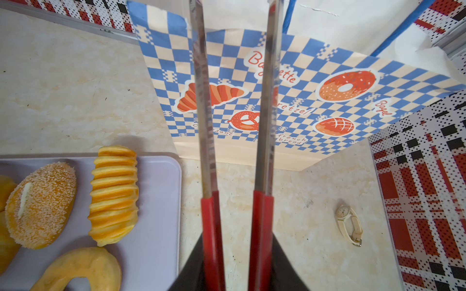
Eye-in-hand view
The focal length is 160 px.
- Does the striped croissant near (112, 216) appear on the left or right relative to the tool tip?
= left
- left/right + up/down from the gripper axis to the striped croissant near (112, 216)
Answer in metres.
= 0.184 to the left and 0.116 down
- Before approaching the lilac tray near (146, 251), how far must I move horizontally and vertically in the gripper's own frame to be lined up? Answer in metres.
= 0.145 to the left and 0.182 down
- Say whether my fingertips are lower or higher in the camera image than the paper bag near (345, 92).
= lower
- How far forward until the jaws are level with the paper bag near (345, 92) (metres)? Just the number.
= 0.094
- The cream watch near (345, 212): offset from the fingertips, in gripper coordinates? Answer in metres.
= 0.233 to the right, 0.191 down and 0.180 forward
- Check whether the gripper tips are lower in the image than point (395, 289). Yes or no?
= no
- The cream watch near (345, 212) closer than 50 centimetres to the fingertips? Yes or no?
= yes
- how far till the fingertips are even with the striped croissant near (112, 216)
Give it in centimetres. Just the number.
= 11.1
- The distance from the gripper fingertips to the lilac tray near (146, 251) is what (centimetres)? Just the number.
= 25.5
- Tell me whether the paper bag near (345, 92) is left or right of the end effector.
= right
